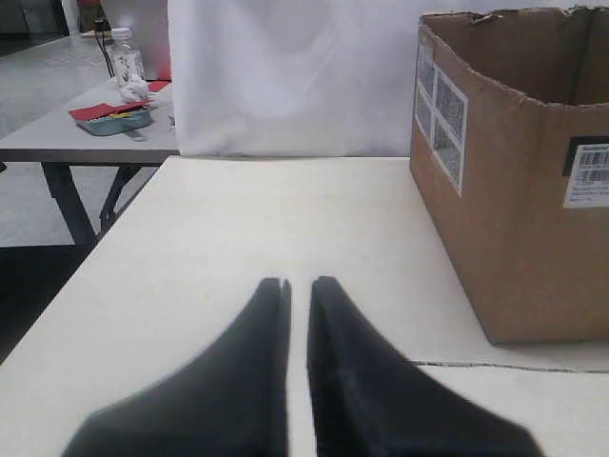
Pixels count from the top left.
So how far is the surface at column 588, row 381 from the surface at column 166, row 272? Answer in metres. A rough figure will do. 0.36 metres
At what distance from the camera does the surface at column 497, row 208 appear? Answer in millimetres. 321 millimetres
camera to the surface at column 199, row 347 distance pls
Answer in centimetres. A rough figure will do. 38 centimetres
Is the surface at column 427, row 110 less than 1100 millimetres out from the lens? yep
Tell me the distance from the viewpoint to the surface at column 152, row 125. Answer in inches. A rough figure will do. 41 inches
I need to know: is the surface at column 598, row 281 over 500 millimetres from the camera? nope
